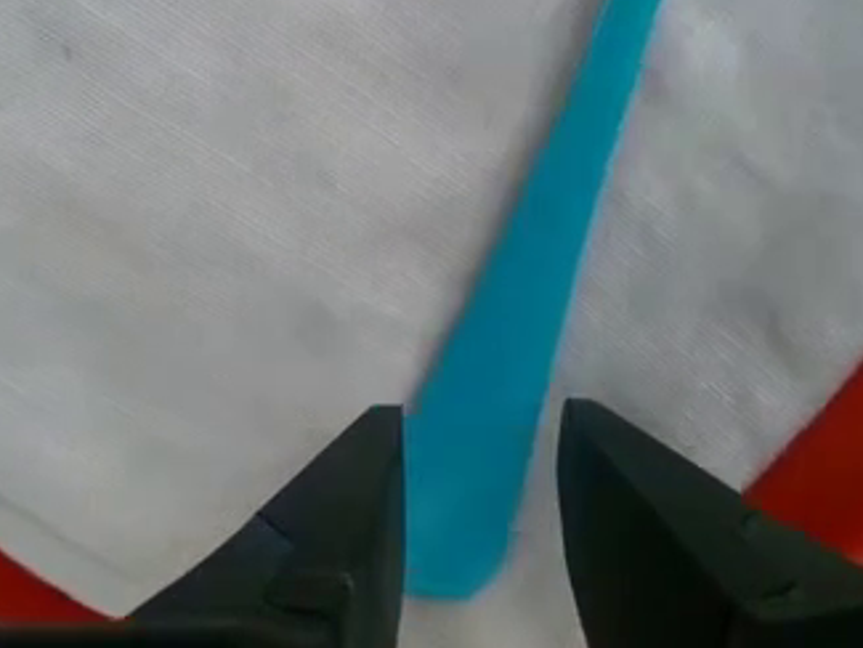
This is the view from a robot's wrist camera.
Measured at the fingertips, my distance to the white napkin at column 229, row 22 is 6.0 centimetres.
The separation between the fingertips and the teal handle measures 1.0 centimetres.
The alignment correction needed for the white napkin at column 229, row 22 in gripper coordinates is 3.2 centimetres to the left and 4.9 centimetres up.
